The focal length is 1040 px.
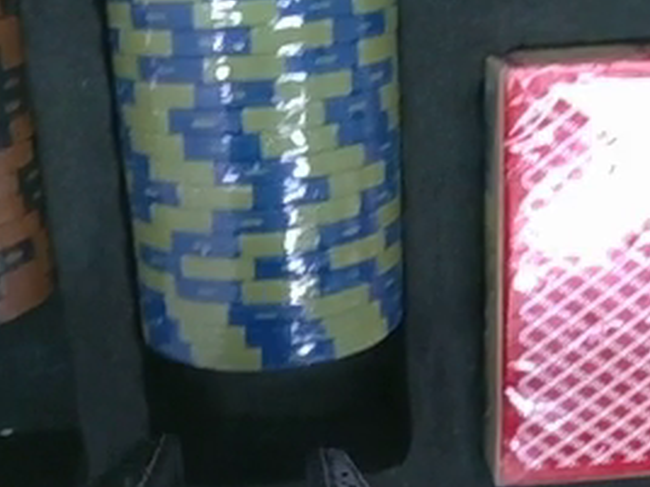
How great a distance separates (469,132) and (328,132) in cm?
2.6

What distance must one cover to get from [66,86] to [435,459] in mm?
81

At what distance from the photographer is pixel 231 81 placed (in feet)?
0.427

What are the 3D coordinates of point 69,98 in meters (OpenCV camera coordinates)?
(-0.036, -0.020, 0.146)

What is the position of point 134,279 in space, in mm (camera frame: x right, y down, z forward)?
(-29, 6, 156)

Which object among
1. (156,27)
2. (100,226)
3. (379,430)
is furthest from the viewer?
(379,430)

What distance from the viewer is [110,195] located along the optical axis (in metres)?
0.151

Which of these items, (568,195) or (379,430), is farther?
(379,430)

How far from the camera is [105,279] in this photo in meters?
0.155

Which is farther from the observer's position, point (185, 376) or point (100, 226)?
point (185, 376)

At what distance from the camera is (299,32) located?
12.9cm

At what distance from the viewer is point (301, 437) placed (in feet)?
0.589

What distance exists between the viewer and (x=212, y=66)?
0.130m

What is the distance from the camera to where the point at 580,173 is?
145 mm

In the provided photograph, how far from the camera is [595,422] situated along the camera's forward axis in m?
0.158

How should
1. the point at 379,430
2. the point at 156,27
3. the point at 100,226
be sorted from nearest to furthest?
1. the point at 156,27
2. the point at 100,226
3. the point at 379,430

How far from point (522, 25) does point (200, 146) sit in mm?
49

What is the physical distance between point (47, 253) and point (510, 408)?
0.073m

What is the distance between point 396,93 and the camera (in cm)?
14.5

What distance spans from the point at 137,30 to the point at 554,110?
0.056m

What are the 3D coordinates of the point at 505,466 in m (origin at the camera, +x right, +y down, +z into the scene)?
(0.028, 0.034, 0.160)

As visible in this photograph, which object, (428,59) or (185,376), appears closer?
(428,59)

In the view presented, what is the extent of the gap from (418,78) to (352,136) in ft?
0.058
